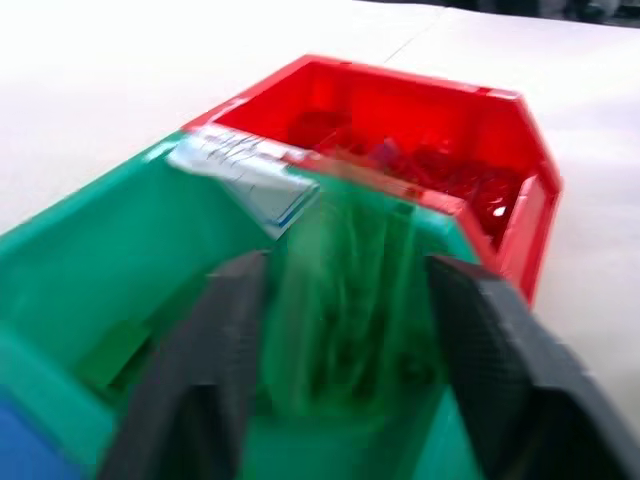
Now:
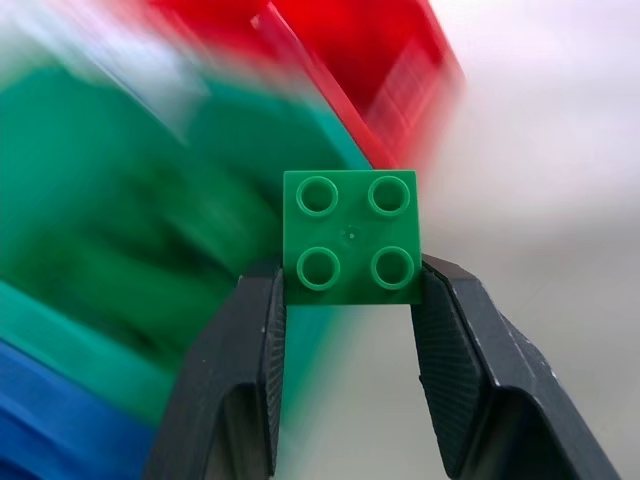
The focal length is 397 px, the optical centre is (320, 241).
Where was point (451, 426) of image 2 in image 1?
on the gripper
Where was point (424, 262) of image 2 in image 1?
on the gripper
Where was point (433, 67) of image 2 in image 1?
[541, 188]
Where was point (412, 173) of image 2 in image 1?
moved
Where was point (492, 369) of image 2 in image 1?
on the gripper
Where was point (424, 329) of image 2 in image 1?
on the gripper
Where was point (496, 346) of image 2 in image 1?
on the gripper
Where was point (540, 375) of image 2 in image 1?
on the gripper
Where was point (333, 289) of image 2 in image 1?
moved
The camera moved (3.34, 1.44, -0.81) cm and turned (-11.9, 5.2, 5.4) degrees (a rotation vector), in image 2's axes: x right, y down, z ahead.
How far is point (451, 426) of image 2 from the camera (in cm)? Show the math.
In image 1: it moves with the camera, so can't triangulate
Estimated depth ≈ 6.6 cm
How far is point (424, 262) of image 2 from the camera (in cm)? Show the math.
In image 1: it moves with the camera, so can't triangulate
Estimated depth ≈ 8.7 cm
